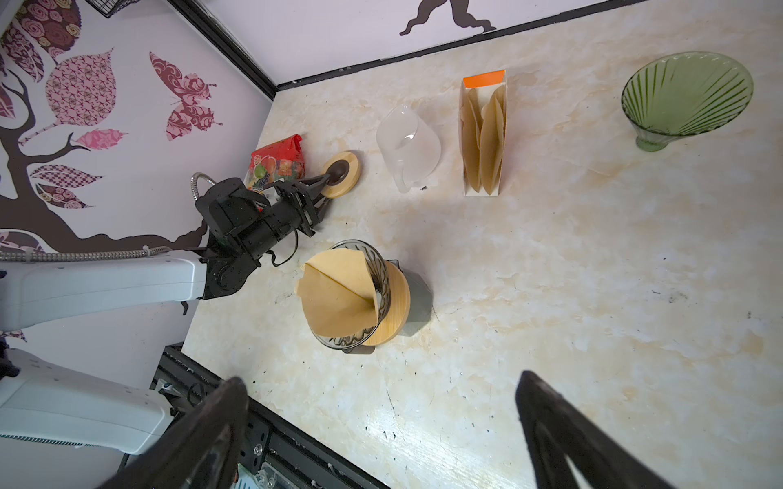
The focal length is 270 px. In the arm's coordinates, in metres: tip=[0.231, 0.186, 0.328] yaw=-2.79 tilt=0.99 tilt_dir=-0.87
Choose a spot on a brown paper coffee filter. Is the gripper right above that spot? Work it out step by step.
Brown paper coffee filter: pixel (339, 291)
Going straight down, the gripper lands at: (495, 372)
Error right in the image ≈ -0.142 m
Error up in the image ≈ 0.084 m
Image right, in the arm's axes = (cos(yaw), sin(yaw)) = (cos(-2.79), sin(-2.79)) = (-0.939, -0.344)
Image up, in the arm's axes = (-sin(yaw), cos(yaw)) = (0.344, -0.939)
Move = error right * image right + error up * image up = -0.142 * (-0.939, -0.344) + 0.084 * (0.344, -0.939) = (0.162, -0.030) m
Target = tip + move = (0.231, 0.186) + (0.162, -0.030) = (0.393, 0.156) m
Distance to move = sqrt(0.162^2 + (-0.030)^2) = 0.165 m
Lined up (within 0.02 m)? 0.165 >= 0.02, so no
